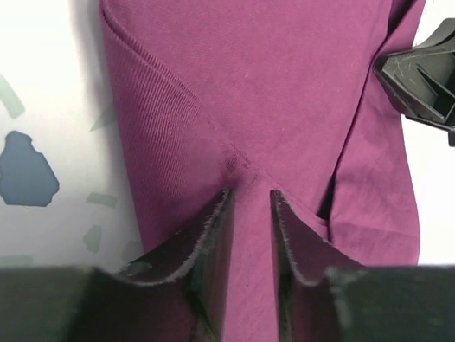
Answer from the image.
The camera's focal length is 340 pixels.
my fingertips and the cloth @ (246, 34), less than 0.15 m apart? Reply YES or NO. YES
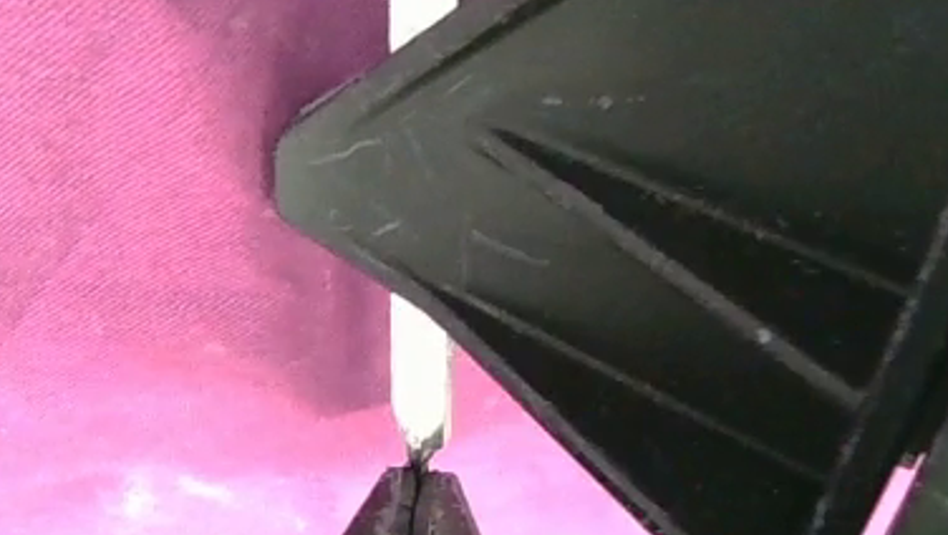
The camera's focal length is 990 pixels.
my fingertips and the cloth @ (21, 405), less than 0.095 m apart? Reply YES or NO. YES
